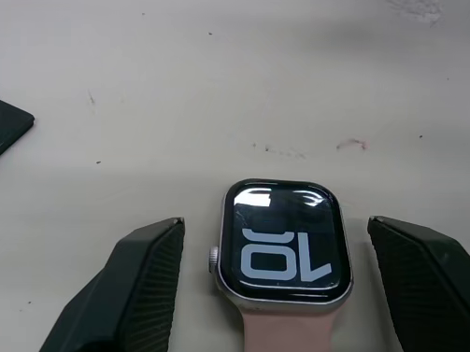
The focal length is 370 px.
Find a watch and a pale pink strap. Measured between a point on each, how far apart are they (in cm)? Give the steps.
Watch: at (280, 261), depth ≈ 9.8 cm
Pale pink strap: at (286, 346), depth ≈ 9.3 cm
Offset across the image ≈ 2.1 cm
Depth offset = 9.8 − 9.3 = 0.5 cm
Distance = √(offset across the image² + depth offset²) = √(2.1² + 0.5²) = 2.2 cm
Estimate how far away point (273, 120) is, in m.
0.142
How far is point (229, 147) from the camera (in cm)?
13.3
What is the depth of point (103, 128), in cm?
13.4
